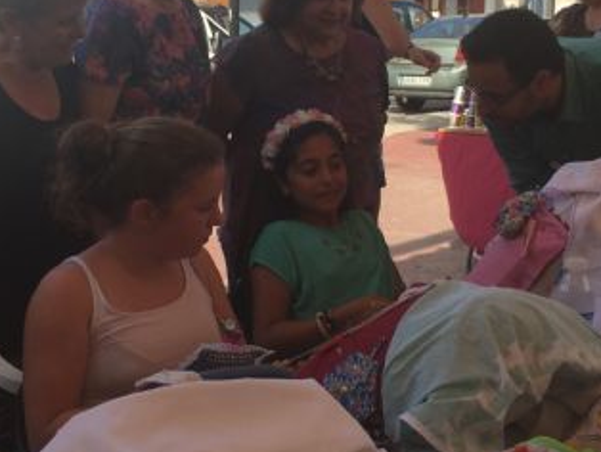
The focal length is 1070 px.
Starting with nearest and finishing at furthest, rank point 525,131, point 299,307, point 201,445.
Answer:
point 201,445 → point 299,307 → point 525,131

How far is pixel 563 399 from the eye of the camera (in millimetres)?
1919

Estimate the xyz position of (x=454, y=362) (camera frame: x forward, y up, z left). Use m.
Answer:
(1.74, -0.22, -0.25)

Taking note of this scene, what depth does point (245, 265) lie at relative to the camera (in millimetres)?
2631

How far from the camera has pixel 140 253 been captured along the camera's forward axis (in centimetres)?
196

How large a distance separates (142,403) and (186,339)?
62 cm

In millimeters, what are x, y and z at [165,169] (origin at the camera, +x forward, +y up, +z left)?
(1922, 102, 243)

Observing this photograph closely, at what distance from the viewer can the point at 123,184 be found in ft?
6.33

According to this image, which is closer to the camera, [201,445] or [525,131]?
[201,445]

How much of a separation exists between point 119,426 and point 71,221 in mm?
840

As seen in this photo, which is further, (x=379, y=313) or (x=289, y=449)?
(x=379, y=313)

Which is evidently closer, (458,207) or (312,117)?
(312,117)

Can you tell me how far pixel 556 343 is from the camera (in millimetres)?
1866

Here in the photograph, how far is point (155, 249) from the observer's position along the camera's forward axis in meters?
1.95

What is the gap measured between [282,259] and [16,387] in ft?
2.29

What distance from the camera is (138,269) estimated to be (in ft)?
6.46

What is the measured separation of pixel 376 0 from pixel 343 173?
1052mm

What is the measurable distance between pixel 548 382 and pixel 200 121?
1.22m

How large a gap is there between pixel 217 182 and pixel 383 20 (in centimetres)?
153

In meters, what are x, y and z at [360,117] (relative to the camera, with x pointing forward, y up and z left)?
(2.82, 0.28, -0.16)

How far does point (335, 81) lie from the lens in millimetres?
2750

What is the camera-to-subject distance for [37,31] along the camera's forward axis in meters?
2.23

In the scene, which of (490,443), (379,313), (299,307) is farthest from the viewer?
(299,307)
